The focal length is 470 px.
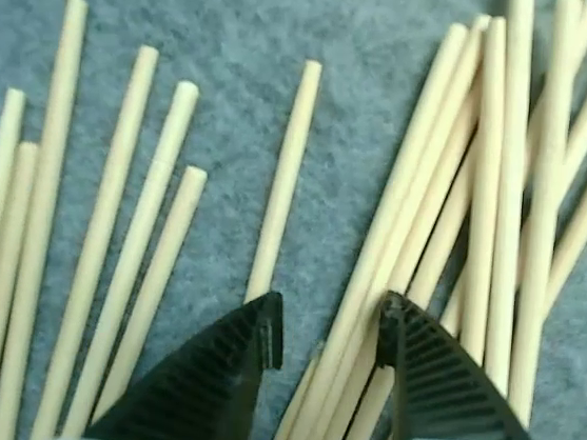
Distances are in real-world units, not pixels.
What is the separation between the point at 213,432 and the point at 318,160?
7.0 centimetres

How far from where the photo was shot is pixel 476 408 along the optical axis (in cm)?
8.4

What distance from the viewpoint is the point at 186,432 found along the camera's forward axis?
0.266ft

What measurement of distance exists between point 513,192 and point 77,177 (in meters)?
0.11

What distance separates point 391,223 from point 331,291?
2.5cm

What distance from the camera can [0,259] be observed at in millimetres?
132

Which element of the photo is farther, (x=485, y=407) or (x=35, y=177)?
(x=35, y=177)

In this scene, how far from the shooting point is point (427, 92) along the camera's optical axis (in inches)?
4.65

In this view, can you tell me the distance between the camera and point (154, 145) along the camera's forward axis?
0.416ft

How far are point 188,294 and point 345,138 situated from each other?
6.0cm

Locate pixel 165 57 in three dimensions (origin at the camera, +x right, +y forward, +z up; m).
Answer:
(-0.033, 0.124, 0.042)

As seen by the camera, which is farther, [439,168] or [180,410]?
[439,168]

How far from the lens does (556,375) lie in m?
0.13

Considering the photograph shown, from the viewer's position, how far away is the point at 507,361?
0.12 meters

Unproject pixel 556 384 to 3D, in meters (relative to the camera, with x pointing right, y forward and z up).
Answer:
(0.072, 0.128, -0.045)

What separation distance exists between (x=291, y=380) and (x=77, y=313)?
60 millimetres

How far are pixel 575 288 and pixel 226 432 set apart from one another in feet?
0.32

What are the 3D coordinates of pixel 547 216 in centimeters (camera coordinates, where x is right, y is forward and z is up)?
(6.3, 11.7, 0.1)

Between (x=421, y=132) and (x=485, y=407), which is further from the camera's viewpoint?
(x=421, y=132)

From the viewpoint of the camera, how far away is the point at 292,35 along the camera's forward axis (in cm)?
12.1

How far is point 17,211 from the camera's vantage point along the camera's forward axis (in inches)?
5.10
